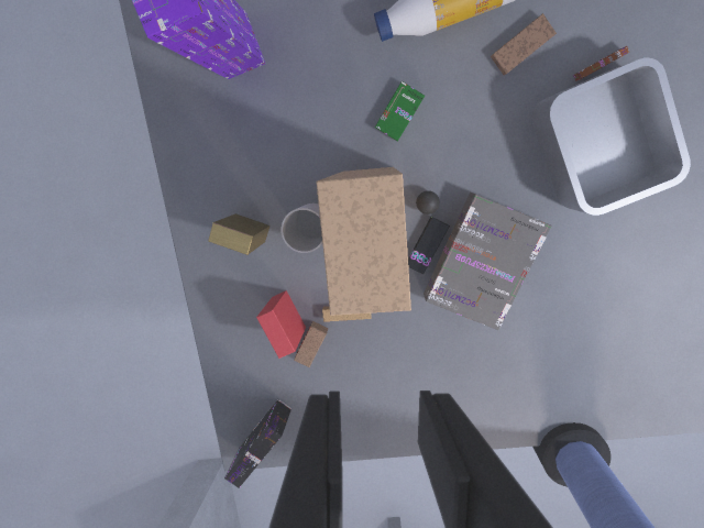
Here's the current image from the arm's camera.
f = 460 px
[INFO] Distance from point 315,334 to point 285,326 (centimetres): 6.4 centimeters
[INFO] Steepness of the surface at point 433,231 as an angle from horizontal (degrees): 0 deg
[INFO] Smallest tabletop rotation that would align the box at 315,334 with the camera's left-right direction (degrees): 64 deg
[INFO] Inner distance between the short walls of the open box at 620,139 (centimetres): 12.4 centimeters
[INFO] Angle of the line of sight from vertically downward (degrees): 13 deg
